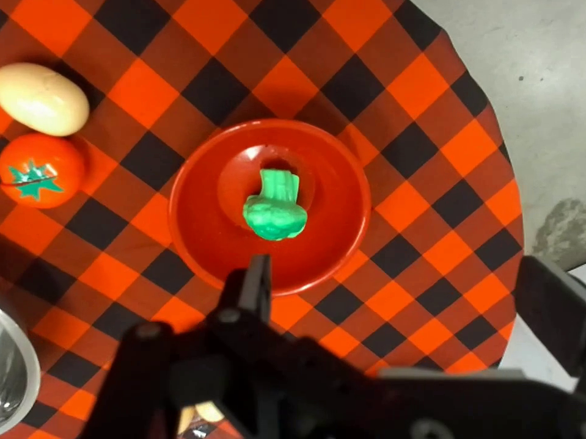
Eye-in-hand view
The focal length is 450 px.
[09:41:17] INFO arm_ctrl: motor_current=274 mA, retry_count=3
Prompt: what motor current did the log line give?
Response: the log line gave a motor current of 274 mA.

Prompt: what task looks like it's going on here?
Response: moving toy food in or out of a bowl

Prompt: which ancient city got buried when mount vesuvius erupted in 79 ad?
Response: pompeii

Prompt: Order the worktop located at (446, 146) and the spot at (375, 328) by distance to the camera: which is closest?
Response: The worktop located at (446, 146).

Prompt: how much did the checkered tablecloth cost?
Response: i can't tell the tablecloth's price from a photo.

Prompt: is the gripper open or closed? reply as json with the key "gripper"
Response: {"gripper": "open"}

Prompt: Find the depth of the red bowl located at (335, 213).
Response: 40.1 cm.

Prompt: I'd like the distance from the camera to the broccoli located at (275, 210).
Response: 36.7 cm.

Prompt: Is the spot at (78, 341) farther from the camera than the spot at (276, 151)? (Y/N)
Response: Y.

